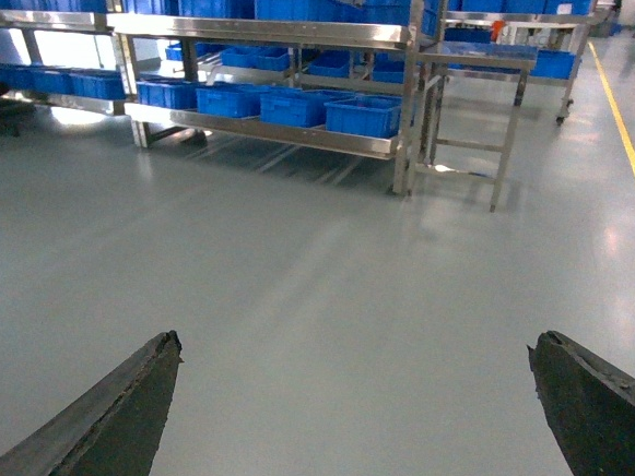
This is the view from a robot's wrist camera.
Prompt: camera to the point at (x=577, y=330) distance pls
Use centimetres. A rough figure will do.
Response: Somewhere near 156 centimetres.

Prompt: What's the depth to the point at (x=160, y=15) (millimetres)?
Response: Somewhere near 2528 millimetres.

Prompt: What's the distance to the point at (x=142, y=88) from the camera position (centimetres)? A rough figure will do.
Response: The point at (x=142, y=88) sits about 288 centimetres away.

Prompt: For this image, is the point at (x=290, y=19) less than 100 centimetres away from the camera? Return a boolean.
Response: false

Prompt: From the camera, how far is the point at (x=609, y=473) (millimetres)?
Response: 78 millimetres or so.

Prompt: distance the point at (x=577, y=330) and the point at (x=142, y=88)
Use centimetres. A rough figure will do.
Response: Roughly 279 centimetres.

